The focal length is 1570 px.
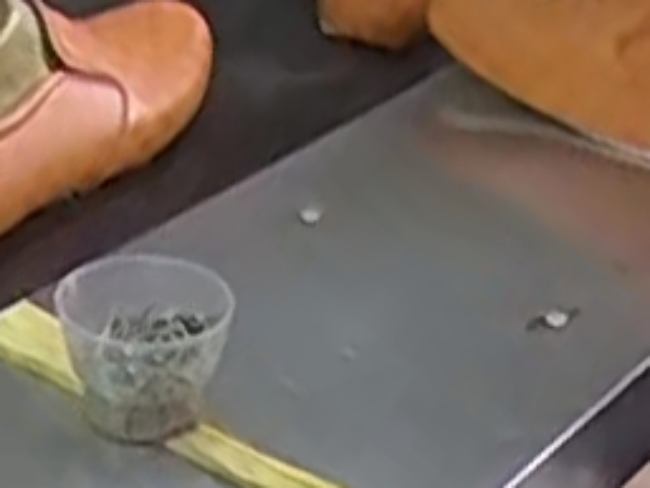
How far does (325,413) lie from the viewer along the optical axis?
2.062 feet

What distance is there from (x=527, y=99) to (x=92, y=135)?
0.227m

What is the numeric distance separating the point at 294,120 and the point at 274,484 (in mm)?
395

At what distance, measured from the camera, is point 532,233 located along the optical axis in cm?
76.0

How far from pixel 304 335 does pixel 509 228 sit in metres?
0.164

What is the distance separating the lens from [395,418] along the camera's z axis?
61.7cm

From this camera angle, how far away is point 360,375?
633 mm

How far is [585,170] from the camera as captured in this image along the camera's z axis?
826 millimetres

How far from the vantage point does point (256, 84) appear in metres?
0.932

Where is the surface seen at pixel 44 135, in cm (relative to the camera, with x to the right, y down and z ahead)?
(-14.0, -5.4, 78.2)

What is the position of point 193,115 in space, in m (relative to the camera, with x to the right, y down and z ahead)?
(-0.074, -0.072, 0.888)

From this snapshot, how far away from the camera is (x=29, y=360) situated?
0.618 metres

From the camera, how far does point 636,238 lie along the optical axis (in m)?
0.831

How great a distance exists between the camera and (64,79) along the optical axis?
0.798m

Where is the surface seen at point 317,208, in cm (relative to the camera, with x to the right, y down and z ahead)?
(-0.4, -1.6, 73.9)
